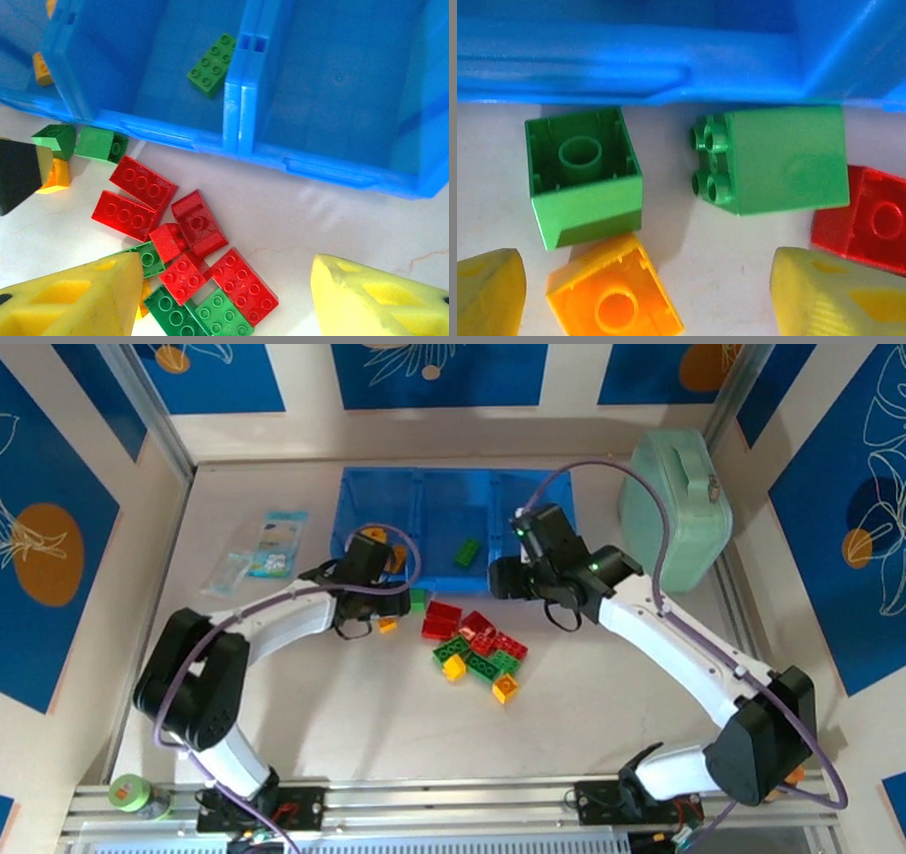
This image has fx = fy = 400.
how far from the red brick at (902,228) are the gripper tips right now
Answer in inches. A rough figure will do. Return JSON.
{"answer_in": 4}
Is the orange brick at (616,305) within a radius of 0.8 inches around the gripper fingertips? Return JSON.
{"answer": false}
